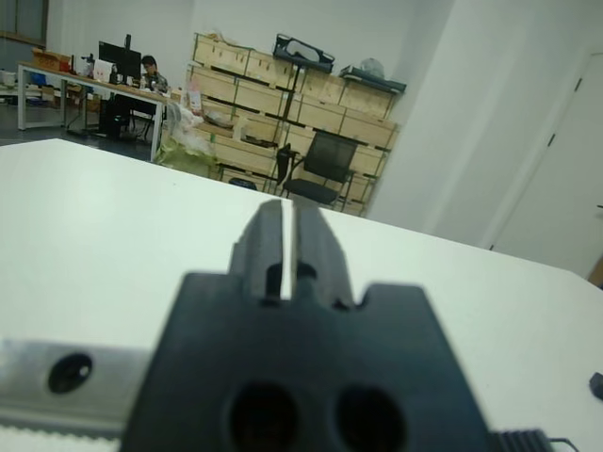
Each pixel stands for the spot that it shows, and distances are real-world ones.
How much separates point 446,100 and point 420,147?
1.363 feet

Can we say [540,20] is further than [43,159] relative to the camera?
Yes

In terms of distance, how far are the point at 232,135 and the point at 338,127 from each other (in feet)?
3.325

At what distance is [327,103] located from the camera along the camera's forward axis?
2.567 meters

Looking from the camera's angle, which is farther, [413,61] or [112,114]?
[112,114]

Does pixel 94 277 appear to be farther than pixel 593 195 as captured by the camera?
No

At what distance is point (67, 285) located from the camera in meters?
0.234

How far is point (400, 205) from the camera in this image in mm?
2676

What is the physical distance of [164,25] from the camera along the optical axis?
9.881ft

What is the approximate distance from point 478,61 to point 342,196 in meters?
1.539

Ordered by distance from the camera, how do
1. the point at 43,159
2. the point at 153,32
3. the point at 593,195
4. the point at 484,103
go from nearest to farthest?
the point at 43,159, the point at 593,195, the point at 484,103, the point at 153,32

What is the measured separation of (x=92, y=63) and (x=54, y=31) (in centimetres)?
90.3

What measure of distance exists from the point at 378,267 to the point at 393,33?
10.447 feet

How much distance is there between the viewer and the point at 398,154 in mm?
2532

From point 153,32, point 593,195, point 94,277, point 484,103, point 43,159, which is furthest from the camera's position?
point 153,32

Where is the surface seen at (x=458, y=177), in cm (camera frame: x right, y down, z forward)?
(158.1, -45.2, 253.4)

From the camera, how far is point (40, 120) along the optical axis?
3.064 m

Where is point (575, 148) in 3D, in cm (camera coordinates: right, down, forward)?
(231.4, -62.8, 214.3)

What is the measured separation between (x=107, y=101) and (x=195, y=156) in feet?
6.536

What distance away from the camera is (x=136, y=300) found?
241 millimetres

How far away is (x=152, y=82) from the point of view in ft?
10.357

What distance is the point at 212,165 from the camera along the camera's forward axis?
230.9cm

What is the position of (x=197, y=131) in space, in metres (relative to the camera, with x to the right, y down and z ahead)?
(-0.741, -0.809, 2.349)
